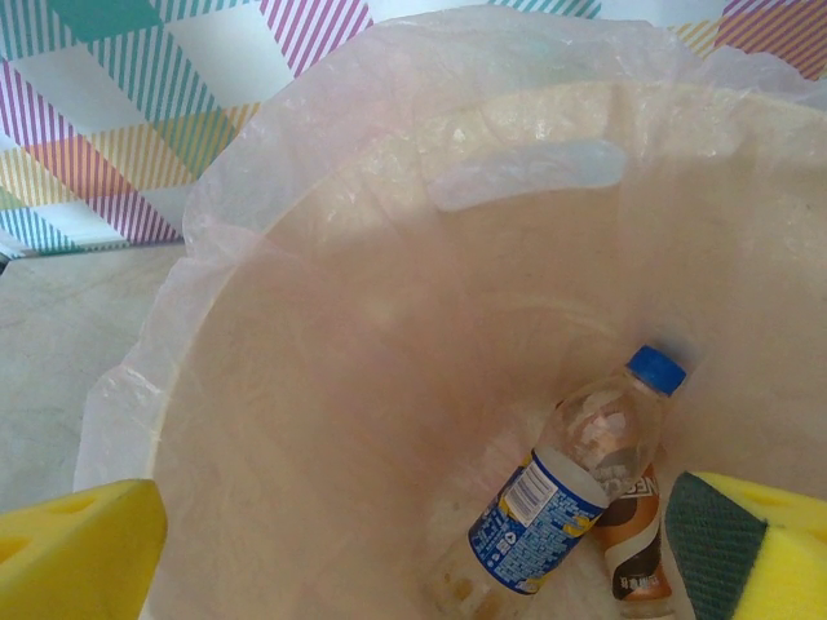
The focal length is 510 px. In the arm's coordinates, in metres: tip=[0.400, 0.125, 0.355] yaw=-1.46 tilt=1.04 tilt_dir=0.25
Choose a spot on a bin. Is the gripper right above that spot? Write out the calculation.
Bin: at (323, 388)
Going straight down, the gripper lands at: (514, 592)
Error right in the image ≈ -0.072 m
Error up in the image ≈ 0.080 m
Image right, in the arm's axes = (cos(yaw), sin(yaw)) = (cos(-1.46), sin(-1.46)) = (0.111, -0.994)
Image up, in the arm's axes = (-sin(yaw), cos(yaw)) = (0.994, 0.111)
Move = error right · image right + error up · image up = -0.072 · (0.111, -0.994) + 0.080 · (0.994, 0.111) = (0.072, 0.080) m
New position = tip + move = (0.400, 0.125) + (0.072, 0.080) = (0.472, 0.205) m
Distance to move = √(0.072² + 0.080²) = 0.108 m
Lined up (within 0.02 m)? 0.108 ≥ 0.02, so no
